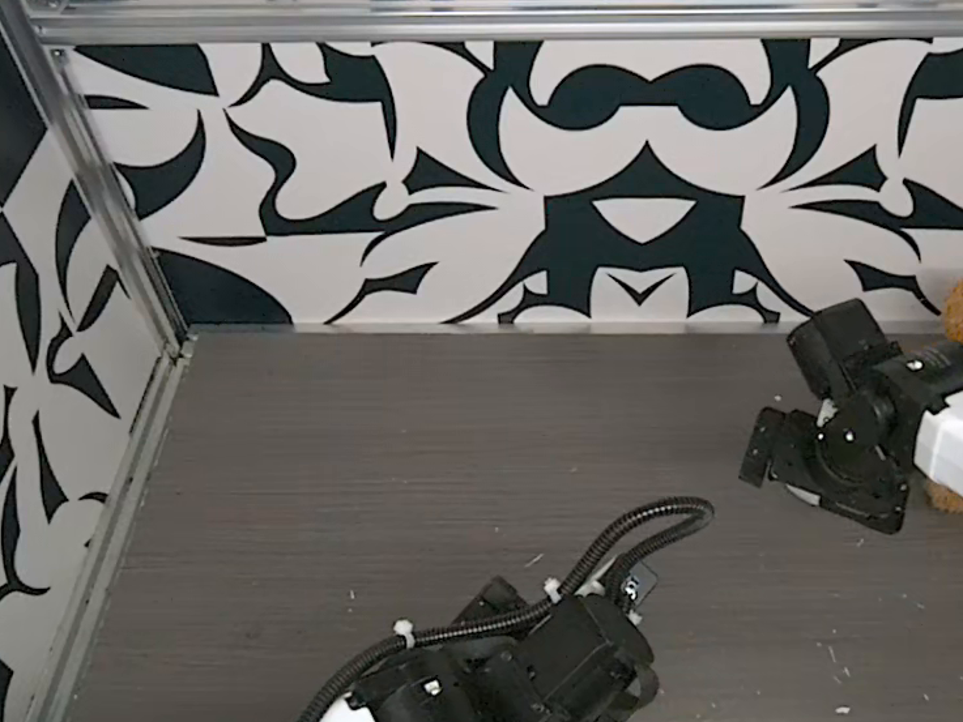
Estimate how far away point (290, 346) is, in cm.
126.6
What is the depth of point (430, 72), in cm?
101.7
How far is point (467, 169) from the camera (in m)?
1.11
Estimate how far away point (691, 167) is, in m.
1.12
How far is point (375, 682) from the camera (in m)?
0.53
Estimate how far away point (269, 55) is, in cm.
100.2
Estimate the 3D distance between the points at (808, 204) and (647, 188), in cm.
19.1
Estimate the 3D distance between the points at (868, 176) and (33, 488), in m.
0.95
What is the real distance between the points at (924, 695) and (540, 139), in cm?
69.2
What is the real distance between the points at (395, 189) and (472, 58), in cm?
19.3
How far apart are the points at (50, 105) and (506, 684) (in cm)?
82.2
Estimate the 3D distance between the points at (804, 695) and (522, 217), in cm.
62.1
